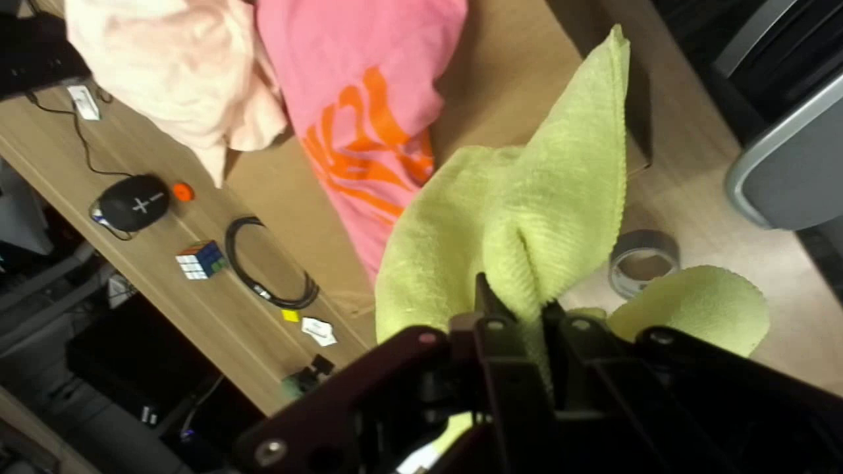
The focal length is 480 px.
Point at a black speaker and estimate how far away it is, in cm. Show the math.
Position in the image: (133, 203)
Endpoints: (117, 181), (145, 228)
Size in the image = √((145 − 117)² + (228 − 181)²) = 55 px
Physical size ≈ 9.8 cm
Distance from the camera = focal length × physical size / size in the image = 480 × 9.8 / 55 = 85.5 cm
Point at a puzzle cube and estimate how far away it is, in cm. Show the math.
Position in the image: (201, 259)
Endpoints: (182, 272), (220, 251)
Size in the image = √((220 − 182)² + (272 − 251)²) = 43 px
Physical size ≈ 8.7 cm
Distance from the camera = focal length × physical size / size in the image = 480 × 8.7 / 43 = 97.1 cm
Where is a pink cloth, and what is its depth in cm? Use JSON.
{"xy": [369, 52], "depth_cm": 34.5}
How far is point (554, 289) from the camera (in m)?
0.14
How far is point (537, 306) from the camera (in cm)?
14.3
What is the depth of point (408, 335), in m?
0.12
